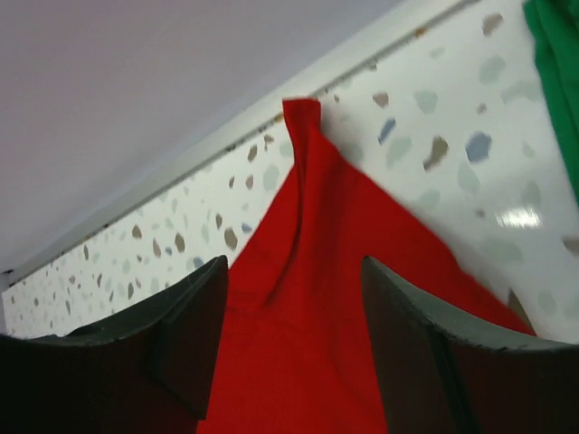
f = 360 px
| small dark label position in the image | No small dark label in view. |
| green cloth position in the image | (556, 72) |
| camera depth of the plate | Plate not visible. |
